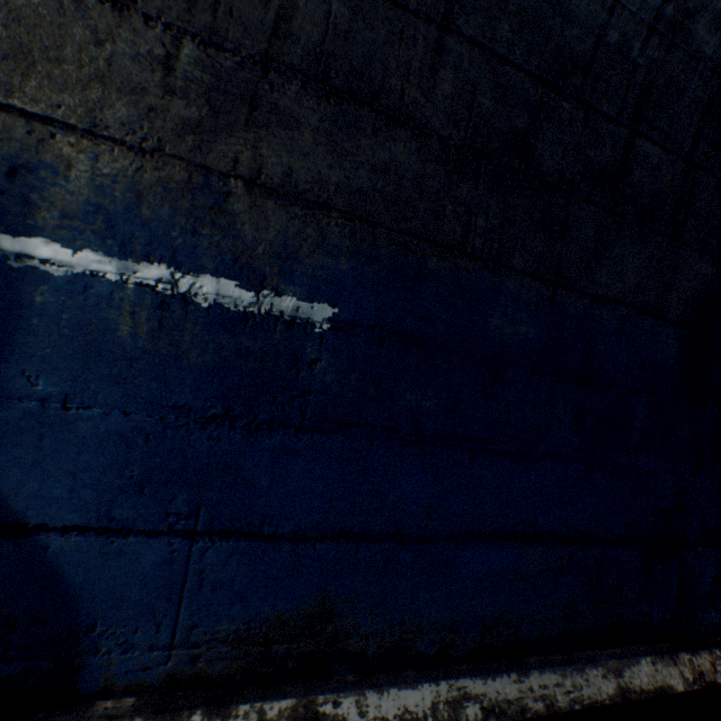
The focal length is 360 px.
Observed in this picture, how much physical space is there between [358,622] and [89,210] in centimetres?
141

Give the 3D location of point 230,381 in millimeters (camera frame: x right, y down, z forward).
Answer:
(-366, 59, 1013)

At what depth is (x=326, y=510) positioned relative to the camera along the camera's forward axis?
3.66 feet

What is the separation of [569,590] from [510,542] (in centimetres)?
38

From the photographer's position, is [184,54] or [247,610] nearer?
[184,54]

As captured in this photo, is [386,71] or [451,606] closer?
[386,71]

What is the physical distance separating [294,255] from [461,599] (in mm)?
1306

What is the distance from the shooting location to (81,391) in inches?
35.6

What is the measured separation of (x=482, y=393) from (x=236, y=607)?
1020 mm

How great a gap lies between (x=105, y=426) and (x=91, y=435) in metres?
0.04

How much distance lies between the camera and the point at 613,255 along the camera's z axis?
145 cm

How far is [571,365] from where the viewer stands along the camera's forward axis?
1401mm

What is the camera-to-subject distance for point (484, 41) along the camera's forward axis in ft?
3.93

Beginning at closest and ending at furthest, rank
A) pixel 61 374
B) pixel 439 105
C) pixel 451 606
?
1. pixel 61 374
2. pixel 439 105
3. pixel 451 606

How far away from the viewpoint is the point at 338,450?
1119 mm

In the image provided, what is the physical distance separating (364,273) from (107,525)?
0.98 m

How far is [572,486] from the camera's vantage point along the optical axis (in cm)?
143

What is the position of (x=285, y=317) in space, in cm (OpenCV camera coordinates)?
(-22, -13, 105)

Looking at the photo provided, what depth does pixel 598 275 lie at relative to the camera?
1426 mm

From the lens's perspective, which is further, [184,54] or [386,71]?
[386,71]

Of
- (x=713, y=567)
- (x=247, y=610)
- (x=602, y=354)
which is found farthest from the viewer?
(x=713, y=567)

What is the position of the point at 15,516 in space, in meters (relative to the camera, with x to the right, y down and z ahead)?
(-0.84, 0.38, 0.87)

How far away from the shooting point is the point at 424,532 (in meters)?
1.23
